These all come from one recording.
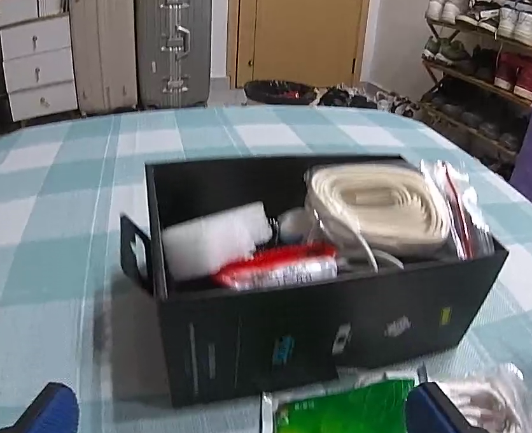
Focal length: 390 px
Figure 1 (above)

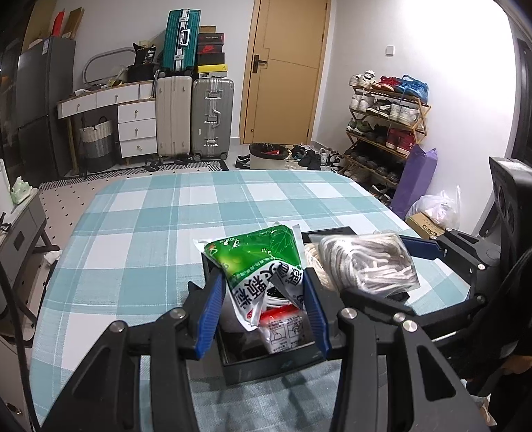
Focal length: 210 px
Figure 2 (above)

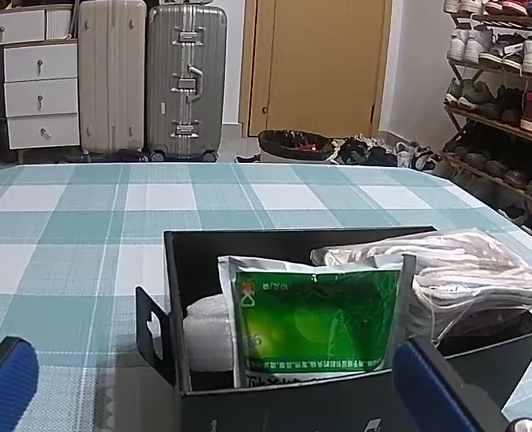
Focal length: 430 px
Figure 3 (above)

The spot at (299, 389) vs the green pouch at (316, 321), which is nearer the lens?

spot at (299, 389)

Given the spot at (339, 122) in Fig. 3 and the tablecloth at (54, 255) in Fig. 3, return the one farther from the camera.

spot at (339, 122) in Fig. 3

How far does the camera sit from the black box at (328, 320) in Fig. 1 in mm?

161

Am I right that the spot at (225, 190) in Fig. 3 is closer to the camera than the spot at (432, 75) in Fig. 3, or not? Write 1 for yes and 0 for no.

1

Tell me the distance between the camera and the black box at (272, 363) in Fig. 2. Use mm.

124

